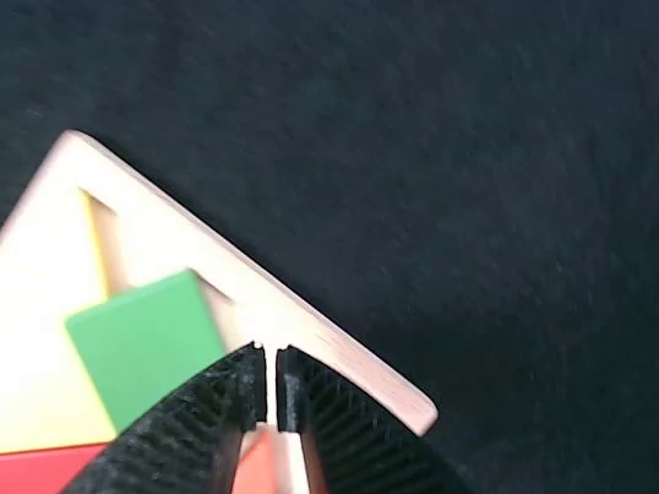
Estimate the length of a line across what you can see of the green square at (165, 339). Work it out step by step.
Real size ≈ 3.8 cm
Edge pixels: (90, 377), (212, 317)
Size in pixels = √((212 - 90)² + (377 - 317)²) = 136 px
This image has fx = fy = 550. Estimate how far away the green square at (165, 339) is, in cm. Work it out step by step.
Distance from the camera = focal length · real size / size in pixels = 550 · 3.8 / 136 = 15.4 cm
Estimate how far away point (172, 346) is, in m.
0.15
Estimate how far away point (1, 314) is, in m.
0.15
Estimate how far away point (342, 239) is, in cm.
15.3
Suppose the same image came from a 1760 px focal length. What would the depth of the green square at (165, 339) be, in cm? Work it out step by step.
Distance from the camera = focal length · real size / size in pixels = 1760 · 3.8 / 136 = 49.2 cm
